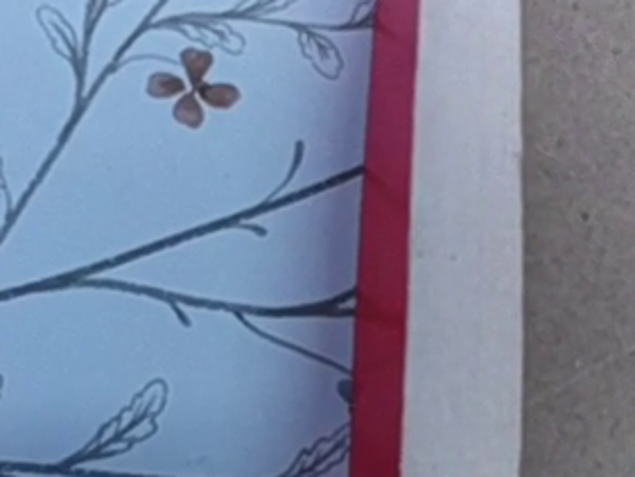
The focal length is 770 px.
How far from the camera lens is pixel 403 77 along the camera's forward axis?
0.11 meters

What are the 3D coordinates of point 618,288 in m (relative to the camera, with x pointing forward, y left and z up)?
(0.113, -0.047, -0.007)

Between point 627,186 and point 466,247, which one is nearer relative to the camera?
point 466,247

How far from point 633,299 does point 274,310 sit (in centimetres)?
5.6

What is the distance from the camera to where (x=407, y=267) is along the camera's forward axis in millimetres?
96

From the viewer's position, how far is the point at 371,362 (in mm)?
100

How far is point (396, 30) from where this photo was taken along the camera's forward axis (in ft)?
0.37

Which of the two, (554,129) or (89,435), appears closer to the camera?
(89,435)

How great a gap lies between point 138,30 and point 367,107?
0.118 ft

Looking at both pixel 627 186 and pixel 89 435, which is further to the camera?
pixel 627 186

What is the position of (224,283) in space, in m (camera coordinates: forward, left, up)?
(0.103, 0.012, -0.006)

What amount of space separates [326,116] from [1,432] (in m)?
0.06

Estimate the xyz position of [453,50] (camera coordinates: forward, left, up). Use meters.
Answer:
(0.105, -0.018, 0.027)

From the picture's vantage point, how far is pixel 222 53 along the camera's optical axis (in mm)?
112

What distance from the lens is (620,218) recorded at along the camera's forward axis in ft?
0.38

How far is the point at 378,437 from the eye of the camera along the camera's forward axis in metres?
0.10

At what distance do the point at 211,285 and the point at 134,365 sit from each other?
0.048 ft

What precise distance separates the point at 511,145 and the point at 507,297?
0.02m

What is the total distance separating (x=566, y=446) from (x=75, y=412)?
69 mm

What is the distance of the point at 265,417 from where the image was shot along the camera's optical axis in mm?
100

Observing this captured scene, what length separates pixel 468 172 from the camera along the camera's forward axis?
101 millimetres
